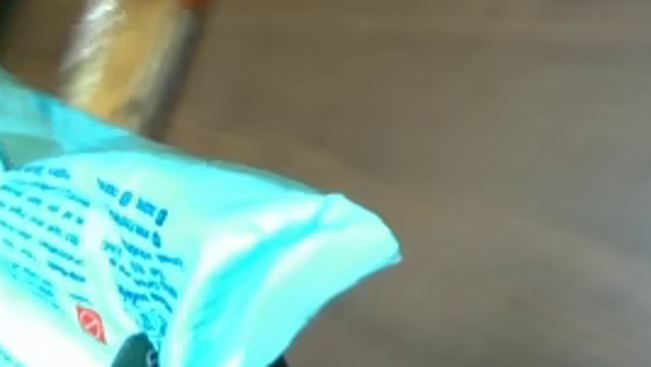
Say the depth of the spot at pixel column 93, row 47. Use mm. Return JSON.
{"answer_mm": 485}
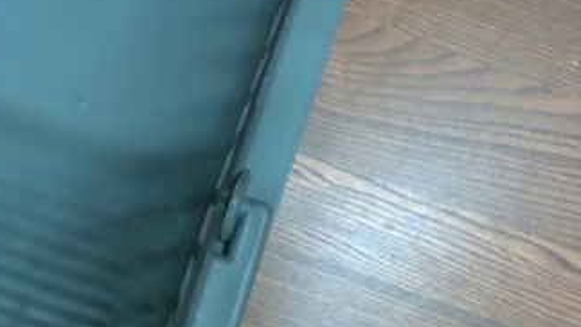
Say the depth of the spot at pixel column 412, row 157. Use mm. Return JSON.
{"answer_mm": 460}
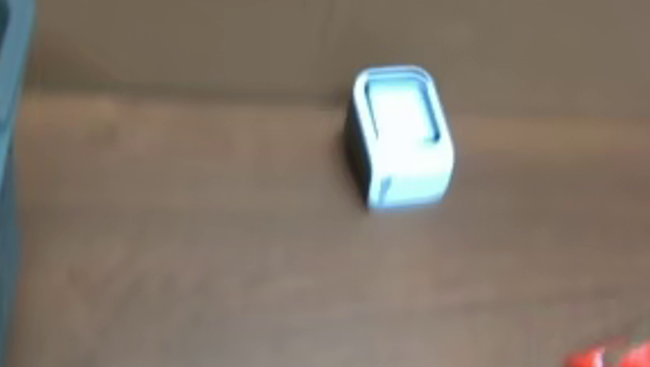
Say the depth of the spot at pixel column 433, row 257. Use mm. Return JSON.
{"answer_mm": 756}
